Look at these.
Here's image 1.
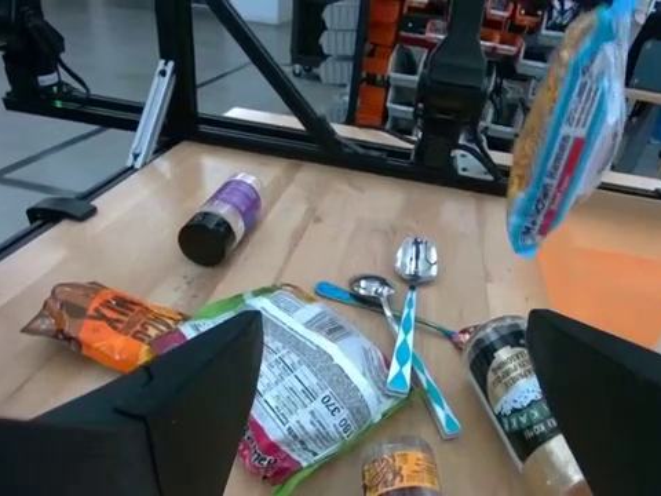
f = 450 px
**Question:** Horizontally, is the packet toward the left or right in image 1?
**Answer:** right

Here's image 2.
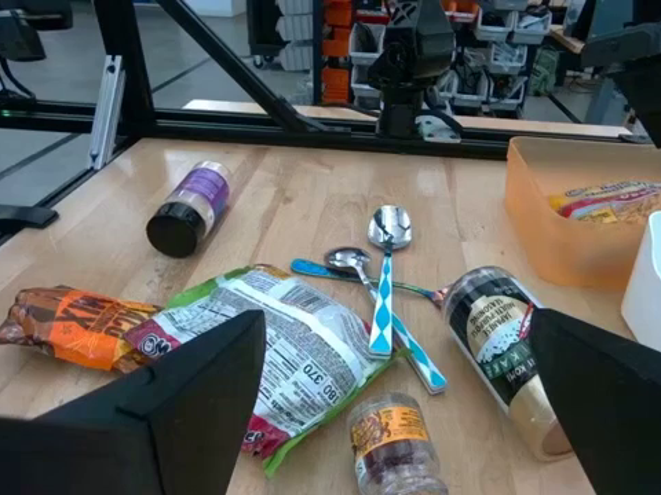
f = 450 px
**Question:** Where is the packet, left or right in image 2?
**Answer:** left

